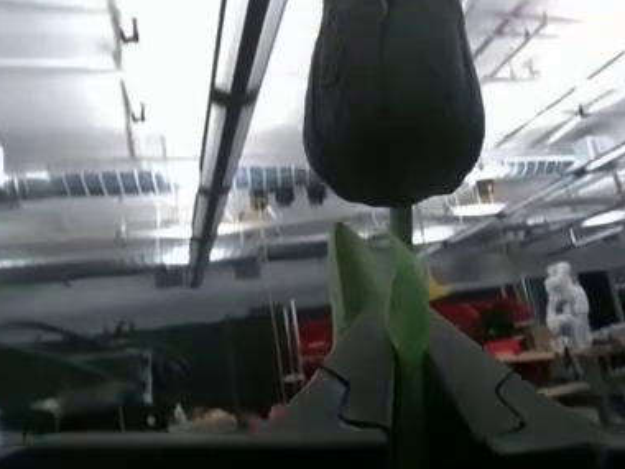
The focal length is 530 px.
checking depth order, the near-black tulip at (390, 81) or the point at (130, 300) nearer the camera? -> The nearer one is the near-black tulip at (390, 81).
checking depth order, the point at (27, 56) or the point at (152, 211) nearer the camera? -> The nearer one is the point at (27, 56).
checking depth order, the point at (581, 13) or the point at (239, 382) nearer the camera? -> The nearer one is the point at (581, 13).
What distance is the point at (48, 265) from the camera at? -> That's 17 feet.
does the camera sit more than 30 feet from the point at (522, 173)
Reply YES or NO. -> NO
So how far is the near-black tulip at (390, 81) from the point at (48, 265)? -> The distance is about 18 feet.
